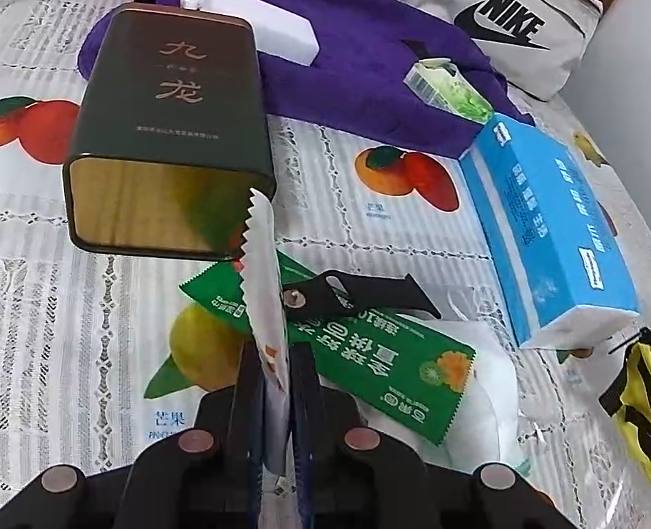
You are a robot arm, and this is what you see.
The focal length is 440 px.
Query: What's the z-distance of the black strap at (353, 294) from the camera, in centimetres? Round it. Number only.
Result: 20
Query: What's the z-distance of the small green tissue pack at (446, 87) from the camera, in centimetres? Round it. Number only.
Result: 34
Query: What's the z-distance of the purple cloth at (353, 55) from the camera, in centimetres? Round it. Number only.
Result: 36
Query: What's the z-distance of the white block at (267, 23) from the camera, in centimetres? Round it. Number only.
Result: 26
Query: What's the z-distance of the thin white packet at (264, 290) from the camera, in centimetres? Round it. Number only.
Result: 10
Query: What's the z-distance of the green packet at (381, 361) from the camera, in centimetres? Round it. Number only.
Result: 18
